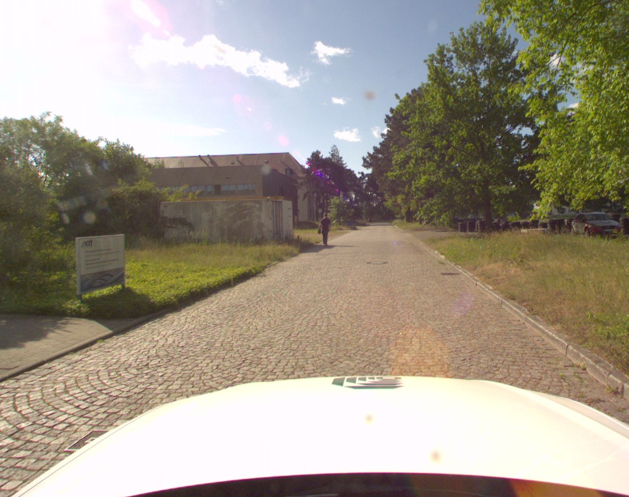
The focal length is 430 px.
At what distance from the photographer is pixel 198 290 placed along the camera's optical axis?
9.42 meters

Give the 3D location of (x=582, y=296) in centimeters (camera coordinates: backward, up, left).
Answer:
(-625, -75, -417)

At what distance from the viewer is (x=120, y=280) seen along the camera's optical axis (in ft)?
29.8

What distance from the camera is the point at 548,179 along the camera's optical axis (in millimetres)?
8350

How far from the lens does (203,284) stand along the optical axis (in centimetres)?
984

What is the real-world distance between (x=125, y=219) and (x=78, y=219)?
2.43 m

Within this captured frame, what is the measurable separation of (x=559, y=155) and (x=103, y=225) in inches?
815

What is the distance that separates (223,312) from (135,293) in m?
1.90

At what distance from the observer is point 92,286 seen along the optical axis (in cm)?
826

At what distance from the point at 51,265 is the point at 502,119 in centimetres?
1888

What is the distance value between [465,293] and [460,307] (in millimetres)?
1400

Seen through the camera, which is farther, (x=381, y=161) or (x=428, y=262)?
(x=381, y=161)

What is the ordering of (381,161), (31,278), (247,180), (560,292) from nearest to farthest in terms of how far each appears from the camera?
1. (560,292)
2. (31,278)
3. (381,161)
4. (247,180)

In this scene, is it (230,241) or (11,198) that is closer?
(11,198)

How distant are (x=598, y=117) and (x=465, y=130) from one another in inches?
639

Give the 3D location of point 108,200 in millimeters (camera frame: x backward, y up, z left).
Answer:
(-22976, 2489, 10377)

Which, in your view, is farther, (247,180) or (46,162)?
(247,180)

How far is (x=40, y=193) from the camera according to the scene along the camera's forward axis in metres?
10.7

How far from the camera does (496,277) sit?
30.0 feet

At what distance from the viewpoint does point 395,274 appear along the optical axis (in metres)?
11.4

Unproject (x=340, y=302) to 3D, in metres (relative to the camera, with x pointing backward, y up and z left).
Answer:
(-7.84, -0.95, -0.52)

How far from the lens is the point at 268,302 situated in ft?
26.7

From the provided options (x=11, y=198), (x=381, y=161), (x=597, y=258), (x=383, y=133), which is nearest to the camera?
(x=597, y=258)
